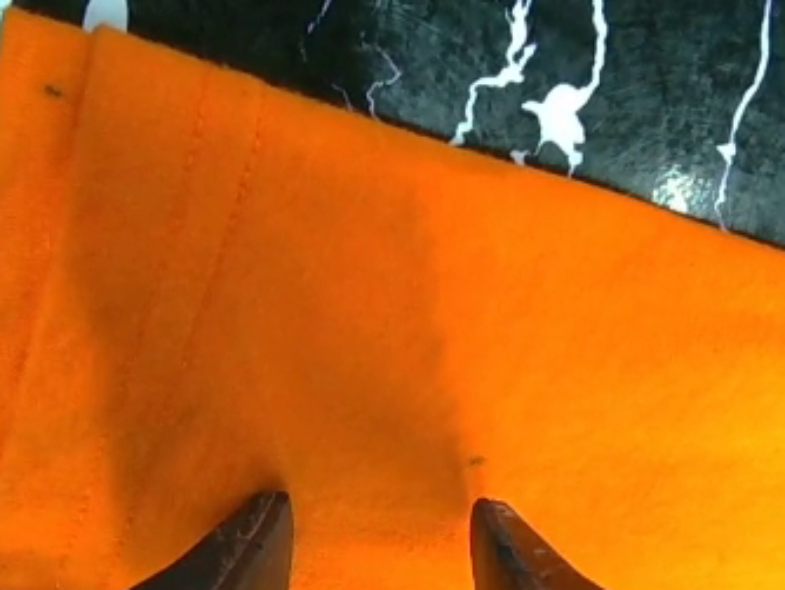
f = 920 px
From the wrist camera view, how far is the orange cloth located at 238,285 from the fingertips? 0.044 metres.
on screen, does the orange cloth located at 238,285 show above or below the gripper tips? Above.
